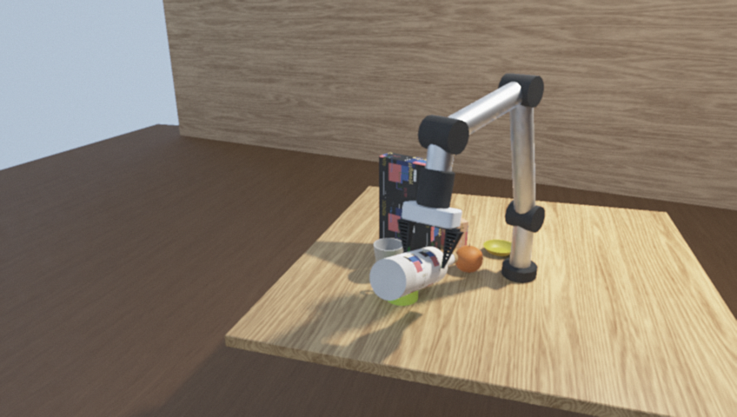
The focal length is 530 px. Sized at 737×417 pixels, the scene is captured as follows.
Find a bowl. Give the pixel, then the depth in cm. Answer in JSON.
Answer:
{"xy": [498, 247], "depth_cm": 154.8}

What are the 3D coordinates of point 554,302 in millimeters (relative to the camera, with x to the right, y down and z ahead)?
(447, 226, 1261)

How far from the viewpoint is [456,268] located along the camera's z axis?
1.435 metres

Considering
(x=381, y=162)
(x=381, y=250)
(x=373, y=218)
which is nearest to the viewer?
(x=381, y=250)

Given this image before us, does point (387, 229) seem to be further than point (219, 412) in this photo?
No

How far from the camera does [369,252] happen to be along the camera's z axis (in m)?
1.532

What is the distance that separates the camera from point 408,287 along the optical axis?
3.090 ft

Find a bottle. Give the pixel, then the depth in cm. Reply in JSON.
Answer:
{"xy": [408, 272], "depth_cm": 94.1}

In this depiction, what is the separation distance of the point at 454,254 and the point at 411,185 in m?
0.284

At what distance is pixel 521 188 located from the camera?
1.269 meters

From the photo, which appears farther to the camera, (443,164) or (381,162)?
(381,162)

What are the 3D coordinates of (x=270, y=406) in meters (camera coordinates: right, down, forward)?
(-0.359, 0.727, 1.934)

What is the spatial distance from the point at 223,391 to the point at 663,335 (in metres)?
1.538

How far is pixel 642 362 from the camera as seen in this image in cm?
104.4

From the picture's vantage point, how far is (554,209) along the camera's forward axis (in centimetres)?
185.5

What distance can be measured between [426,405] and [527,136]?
1.162 meters

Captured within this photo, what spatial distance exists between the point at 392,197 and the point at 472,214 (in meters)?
0.467

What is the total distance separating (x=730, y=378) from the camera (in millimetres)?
998

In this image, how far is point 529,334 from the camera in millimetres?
1136
